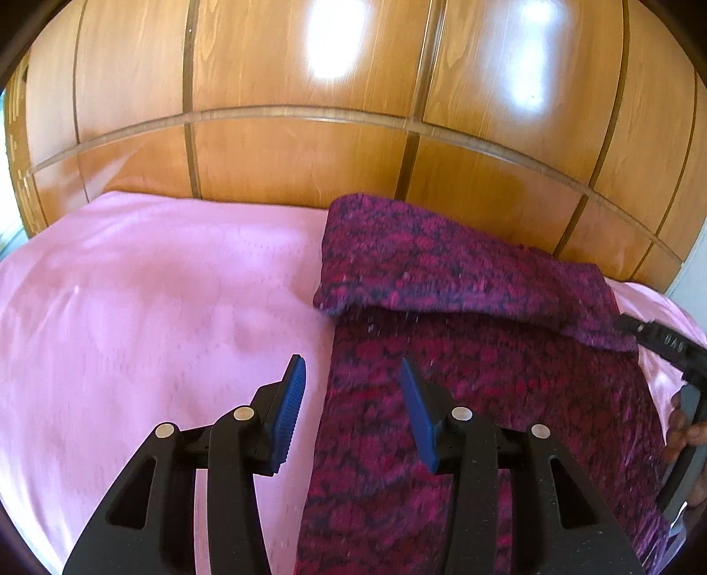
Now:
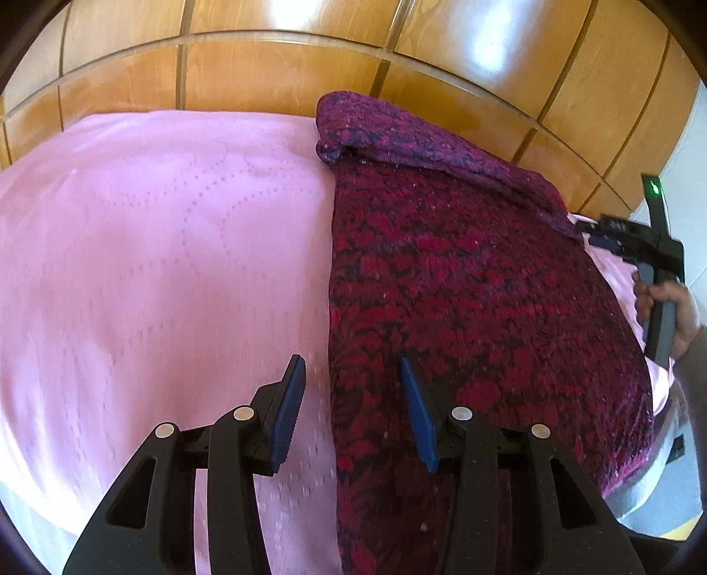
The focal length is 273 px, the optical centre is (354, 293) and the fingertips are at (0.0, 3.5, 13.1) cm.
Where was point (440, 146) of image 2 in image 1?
[470, 290]
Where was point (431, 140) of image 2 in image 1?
[459, 282]
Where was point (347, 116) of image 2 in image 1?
[353, 245]
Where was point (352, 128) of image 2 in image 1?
[351, 283]
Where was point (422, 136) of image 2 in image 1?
[447, 277]
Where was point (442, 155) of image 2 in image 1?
[472, 306]
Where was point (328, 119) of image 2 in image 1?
[331, 251]
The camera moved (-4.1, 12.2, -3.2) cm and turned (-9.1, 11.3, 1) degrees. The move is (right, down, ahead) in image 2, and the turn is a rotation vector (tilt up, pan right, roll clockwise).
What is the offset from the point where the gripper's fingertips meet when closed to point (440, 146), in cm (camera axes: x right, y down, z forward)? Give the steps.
Match in image 1: (470, 290)
Lens distortion: too large to triangulate
Depth ≈ 25.5 cm
Right of the camera ≈ 9.4 cm
Down from the camera ≈ -16.0 cm
Offset = (right, down, depth) - fingertips = (9.4, -16.0, 25.5) - (0.0, 3.5, 13.1) = (9.4, -19.5, 12.4) cm
Between the fingers? no
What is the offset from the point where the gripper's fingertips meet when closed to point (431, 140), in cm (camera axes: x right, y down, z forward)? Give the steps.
Match in image 1: (459, 282)
Lens distortion: too large to triangulate
Depth ≈ 25.5 cm
Right of the camera ≈ 8.4 cm
Down from the camera ≈ -16.7 cm
Offset = (right, down, depth) - fingertips = (8.4, -16.7, 25.5) - (0.0, 3.5, 13.1) = (8.4, -20.2, 12.4) cm
Between the fingers? no
